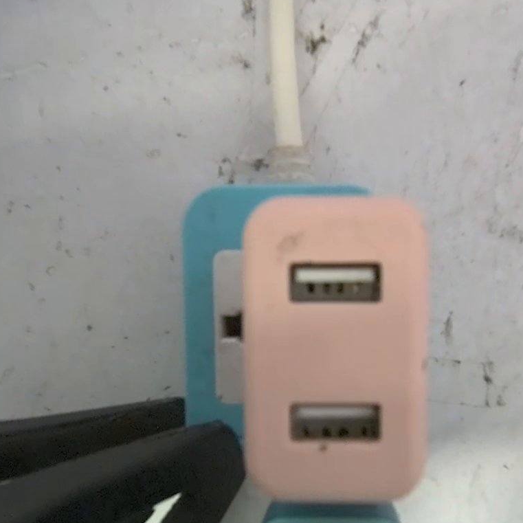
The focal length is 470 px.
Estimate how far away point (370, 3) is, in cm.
13.4
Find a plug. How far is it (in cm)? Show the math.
Pixel: (335, 279)
Edge pixels: (335, 198), (335, 501)
Size in pixels = 501 − 198 = 303 px
Physical size ≈ 3.9 cm
Distance = focal length × physical size ÷ size in pixels = 470 × 3.9 ÷ 303 = 6.0 cm
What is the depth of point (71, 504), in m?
0.075
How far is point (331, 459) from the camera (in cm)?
6.4
